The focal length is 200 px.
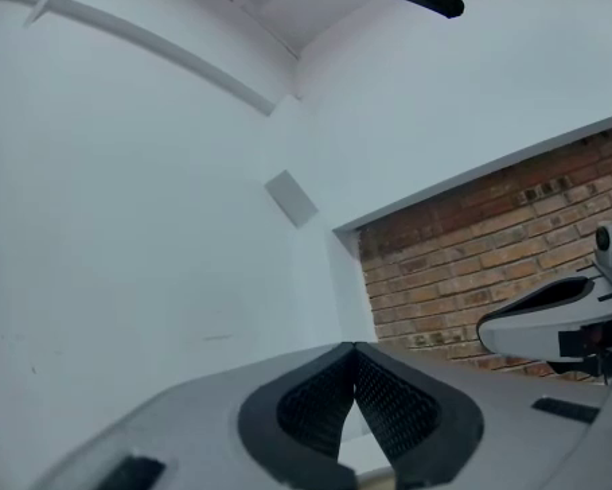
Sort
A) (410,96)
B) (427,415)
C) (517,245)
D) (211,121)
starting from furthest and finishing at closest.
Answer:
1. (211,121)
2. (410,96)
3. (517,245)
4. (427,415)

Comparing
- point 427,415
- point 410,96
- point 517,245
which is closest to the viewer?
point 427,415

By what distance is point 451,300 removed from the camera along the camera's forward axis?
22.94 inches

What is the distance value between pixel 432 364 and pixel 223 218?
2.337 feet

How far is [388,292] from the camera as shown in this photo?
30.22 inches

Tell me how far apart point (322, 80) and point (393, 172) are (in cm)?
90.0

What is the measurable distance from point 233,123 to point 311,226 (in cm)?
59.0

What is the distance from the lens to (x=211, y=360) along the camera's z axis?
50.4 cm

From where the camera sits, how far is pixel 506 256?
18.22 inches

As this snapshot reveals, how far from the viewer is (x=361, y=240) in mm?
897

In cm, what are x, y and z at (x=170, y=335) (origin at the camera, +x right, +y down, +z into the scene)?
(-34.8, 22.2, 45.9)

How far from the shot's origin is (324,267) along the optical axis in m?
0.765

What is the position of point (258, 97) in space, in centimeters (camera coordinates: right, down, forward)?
(-27.1, -75.0, 92.5)

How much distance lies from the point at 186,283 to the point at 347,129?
2.842 feet

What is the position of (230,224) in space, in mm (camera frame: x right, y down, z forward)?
(-259, -70, 696)

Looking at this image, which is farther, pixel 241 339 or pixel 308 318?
pixel 308 318

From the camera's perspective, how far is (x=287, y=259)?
817 mm

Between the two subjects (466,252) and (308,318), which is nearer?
(466,252)

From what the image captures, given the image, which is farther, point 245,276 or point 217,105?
point 217,105

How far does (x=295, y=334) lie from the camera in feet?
2.347

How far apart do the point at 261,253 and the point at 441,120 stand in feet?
2.648

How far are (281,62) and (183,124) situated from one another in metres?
1.061

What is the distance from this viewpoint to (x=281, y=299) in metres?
0.734
